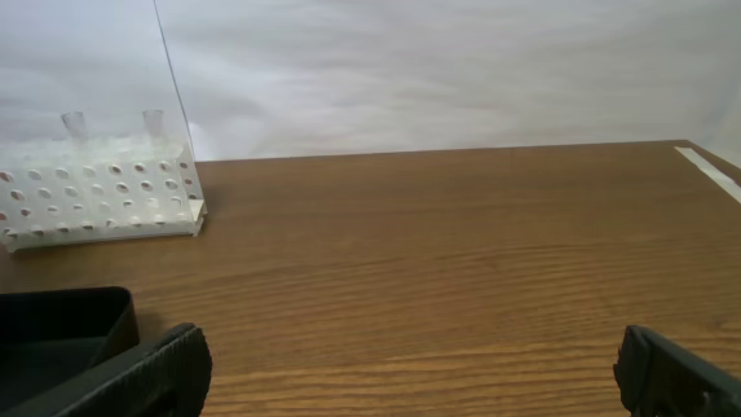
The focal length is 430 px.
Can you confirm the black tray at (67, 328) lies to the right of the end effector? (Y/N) N
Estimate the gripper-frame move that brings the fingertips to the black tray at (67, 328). left: 26.2 centimetres, down: 14.8 centimetres, forward: 16.2 centimetres
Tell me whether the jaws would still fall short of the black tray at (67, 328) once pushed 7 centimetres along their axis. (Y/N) Y
